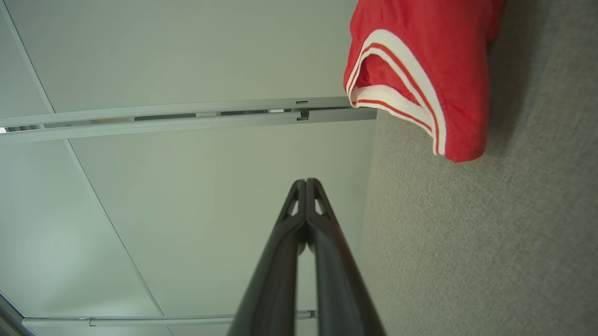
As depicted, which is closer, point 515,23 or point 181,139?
point 515,23

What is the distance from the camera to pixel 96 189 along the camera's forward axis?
718 mm

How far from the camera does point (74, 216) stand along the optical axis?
0.751 m

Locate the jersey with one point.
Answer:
[420, 70]

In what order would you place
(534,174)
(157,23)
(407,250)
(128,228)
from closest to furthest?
(534,174) → (407,250) → (157,23) → (128,228)

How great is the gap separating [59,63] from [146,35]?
253 mm

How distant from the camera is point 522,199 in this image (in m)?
0.130

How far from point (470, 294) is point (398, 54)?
0.192 meters

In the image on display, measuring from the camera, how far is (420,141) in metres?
0.219

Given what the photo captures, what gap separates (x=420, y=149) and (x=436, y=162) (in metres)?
0.023

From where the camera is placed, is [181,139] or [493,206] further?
[181,139]

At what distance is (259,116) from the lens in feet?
2.132

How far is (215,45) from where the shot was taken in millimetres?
572

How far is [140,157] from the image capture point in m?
0.685

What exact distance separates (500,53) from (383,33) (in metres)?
0.076

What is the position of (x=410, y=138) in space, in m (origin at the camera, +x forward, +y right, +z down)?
(0.234, 0.114, -0.028)

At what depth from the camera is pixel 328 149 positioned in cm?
70.6

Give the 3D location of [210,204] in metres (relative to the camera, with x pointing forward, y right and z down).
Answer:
(0.765, -0.294, 0.129)
